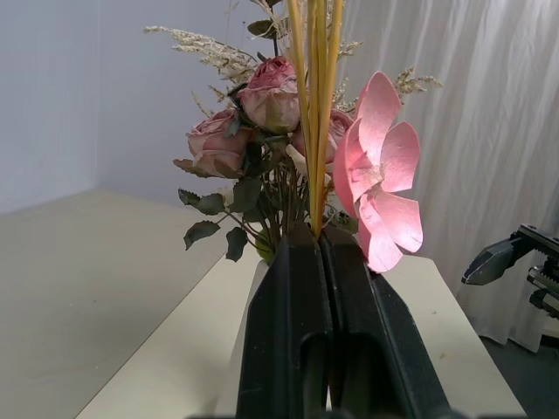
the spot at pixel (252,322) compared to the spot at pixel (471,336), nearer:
the spot at pixel (252,322)
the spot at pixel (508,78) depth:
127.4 centimeters
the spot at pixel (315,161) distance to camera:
9.9 centimeters
